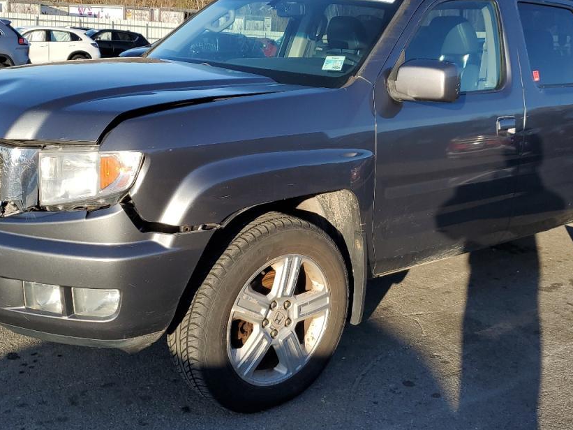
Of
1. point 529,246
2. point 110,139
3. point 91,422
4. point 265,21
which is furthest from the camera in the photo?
point 529,246

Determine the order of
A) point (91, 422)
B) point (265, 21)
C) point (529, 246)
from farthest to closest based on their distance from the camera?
1. point (529, 246)
2. point (265, 21)
3. point (91, 422)

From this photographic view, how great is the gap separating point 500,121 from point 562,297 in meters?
1.56

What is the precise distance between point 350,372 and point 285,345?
530 millimetres

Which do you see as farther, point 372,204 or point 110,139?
point 372,204

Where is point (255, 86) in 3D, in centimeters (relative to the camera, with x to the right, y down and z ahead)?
(-14, -56, 305)

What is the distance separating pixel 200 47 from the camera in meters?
3.92

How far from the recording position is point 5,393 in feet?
10.2

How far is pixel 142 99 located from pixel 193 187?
41 cm

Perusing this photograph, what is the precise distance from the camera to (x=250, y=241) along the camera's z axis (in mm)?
2791

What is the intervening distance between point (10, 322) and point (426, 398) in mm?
1824

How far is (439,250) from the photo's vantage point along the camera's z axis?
146 inches

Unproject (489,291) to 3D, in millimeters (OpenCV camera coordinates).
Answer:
(1352, 507, 4652)

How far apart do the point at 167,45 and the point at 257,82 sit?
48.1 inches

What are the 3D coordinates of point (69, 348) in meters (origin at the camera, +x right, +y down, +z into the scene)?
(-1.07, 0.66, 3.55)

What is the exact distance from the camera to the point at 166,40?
168 inches

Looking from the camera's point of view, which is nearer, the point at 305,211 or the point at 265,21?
the point at 305,211

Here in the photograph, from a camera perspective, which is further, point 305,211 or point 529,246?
point 529,246

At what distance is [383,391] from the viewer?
10.8 ft

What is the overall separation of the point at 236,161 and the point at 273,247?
405 mm

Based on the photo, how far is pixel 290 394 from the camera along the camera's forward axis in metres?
3.12

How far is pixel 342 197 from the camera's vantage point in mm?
3126

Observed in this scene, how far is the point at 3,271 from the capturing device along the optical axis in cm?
258
